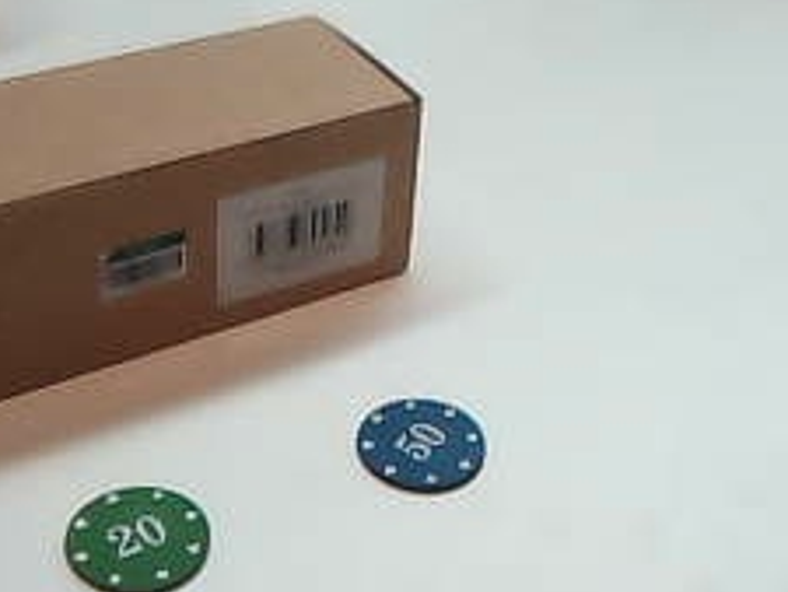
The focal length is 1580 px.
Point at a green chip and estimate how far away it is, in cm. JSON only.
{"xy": [138, 541], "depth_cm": 42.8}
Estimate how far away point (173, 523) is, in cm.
43.5
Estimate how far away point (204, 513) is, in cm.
44.1
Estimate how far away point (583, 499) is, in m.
0.462
